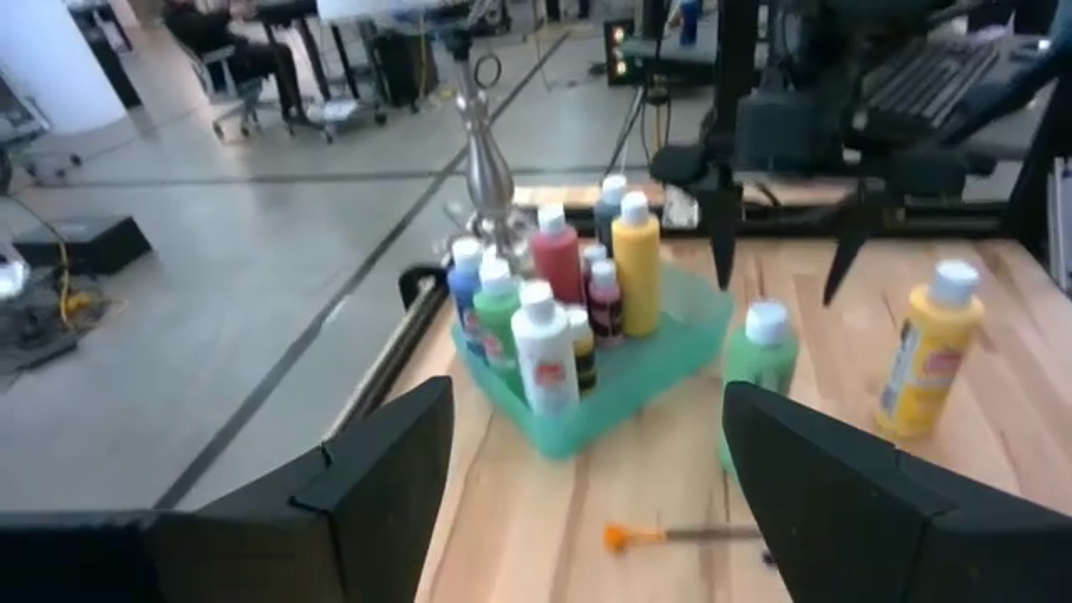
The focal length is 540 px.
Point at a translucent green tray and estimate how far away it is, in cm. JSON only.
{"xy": [682, 357], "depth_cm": 55.3}
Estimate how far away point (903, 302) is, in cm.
61.0
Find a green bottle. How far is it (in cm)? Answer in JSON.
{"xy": [496, 302], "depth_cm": 48.1}
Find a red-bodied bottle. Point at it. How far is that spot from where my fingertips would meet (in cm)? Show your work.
Where the fingertips would meet: at (591, 400), depth ≈ 11.0 cm
Red-bodied bottle: at (556, 252), depth ≈ 56.0 cm
Ahead = object depth − fingertip depth = 56.0 − 11.0 = 45.0 cm
Right of the fingertips ≈ 0.6 cm
Down from the fingertips ≈ -7.4 cm
Distance = √(ahead² + right² + down²) = √(45.0² + 0.6² + (-7.4)²) = 45.6 cm
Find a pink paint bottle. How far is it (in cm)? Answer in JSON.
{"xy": [605, 292], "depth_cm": 58.3}
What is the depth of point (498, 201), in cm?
69.0
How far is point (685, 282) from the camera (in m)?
0.609
